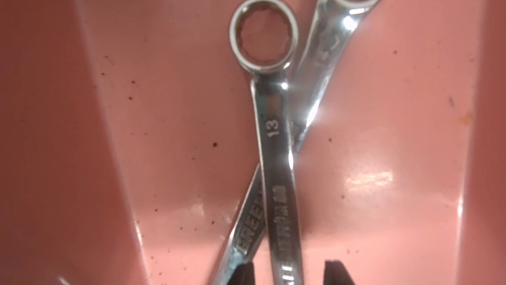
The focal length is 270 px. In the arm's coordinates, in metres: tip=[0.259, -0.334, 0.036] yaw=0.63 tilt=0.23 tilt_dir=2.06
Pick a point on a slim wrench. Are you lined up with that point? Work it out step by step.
Slim wrench: at (339, 15)
Going straight down, the gripper lands at: (292, 240)
Offset right in the image ≈ 0.016 m
Offset up in the image ≈ 0.080 m
Image right, in the arm's axes = (cos(yaw), sin(yaw)) = (cos(0.63), sin(0.63)) = (0.808, 0.589)
Image up, in the arm's axes = (-sin(yaw), cos(yaw)) = (-0.589, 0.808)
Move = offset right · image right + offset up · image up = 0.016 · (0.808, 0.589) + 0.080 · (-0.589, 0.808) = (-0.034, 0.074) m
New position = tip + move = (0.259, -0.334) + (-0.034, 0.074) = (0.225, -0.260) m
Distance to move = √((-0.034)² + 0.074²) = 0.081 m
Lined up (within 0.02 m)? 0.081 ≥ 0.02, so no
